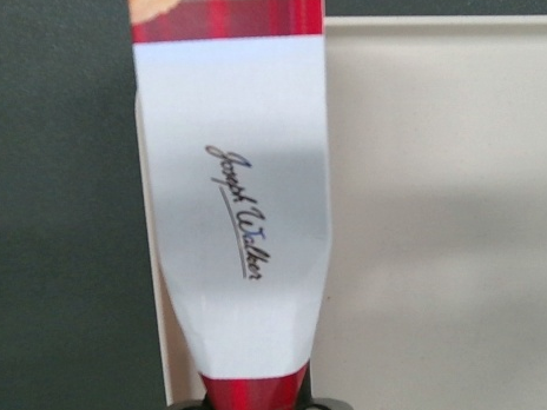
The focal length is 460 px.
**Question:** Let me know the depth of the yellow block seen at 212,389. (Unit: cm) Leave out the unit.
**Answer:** Yellow block not visible

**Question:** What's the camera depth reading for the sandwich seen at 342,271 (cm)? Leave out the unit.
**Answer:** Not visible

**Question:** Locate the tray with one point.
**Answer:** 479,232

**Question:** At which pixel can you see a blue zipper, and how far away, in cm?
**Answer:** Not visible

